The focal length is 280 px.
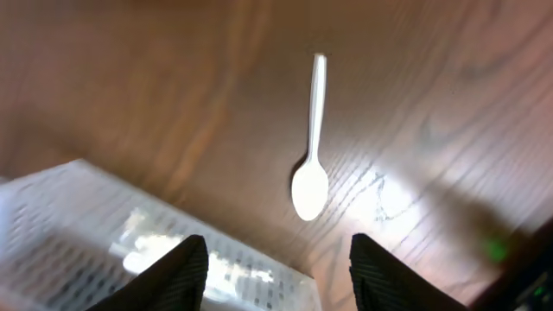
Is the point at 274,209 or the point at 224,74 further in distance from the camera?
the point at 274,209

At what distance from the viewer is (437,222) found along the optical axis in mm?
308

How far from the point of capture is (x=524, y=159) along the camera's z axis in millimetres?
281

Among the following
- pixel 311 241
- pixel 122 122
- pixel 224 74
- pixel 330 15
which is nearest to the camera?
pixel 330 15

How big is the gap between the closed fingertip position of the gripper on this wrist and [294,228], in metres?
0.233

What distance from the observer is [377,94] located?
0.270 meters

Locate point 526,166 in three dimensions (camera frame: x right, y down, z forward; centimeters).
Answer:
(25.8, 1.2, 28.3)

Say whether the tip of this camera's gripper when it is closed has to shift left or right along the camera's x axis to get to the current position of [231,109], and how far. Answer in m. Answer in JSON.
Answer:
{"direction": "left", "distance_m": 0.043}

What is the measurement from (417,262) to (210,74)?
0.312 metres

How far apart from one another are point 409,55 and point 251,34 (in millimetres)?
148

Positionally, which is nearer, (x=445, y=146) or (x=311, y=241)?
(x=445, y=146)

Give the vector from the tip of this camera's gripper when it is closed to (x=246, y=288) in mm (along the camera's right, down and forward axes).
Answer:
(-26, 95, 175)

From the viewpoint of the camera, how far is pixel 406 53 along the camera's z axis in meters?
0.258

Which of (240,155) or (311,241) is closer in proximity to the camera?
(240,155)

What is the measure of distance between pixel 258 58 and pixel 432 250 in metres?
0.286

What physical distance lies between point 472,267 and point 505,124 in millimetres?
169

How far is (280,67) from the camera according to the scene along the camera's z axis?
0.879 ft

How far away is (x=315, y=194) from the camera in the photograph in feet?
1.006

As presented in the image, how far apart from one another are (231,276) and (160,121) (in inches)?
6.79

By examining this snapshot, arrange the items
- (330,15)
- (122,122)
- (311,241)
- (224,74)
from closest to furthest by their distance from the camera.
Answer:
(330,15)
(224,74)
(122,122)
(311,241)

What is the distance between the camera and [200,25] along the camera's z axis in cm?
26.0

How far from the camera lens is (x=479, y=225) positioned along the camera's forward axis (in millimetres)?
307

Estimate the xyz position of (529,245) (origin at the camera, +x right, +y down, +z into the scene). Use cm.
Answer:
(28.5, 10.2, 31.1)

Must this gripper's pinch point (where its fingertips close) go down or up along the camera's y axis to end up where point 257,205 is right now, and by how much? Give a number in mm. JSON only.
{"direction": "down", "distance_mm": 22}

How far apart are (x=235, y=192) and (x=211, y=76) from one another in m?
0.125

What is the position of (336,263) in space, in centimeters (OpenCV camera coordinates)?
(7.4, 12.9, 33.2)

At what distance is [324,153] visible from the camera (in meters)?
0.292
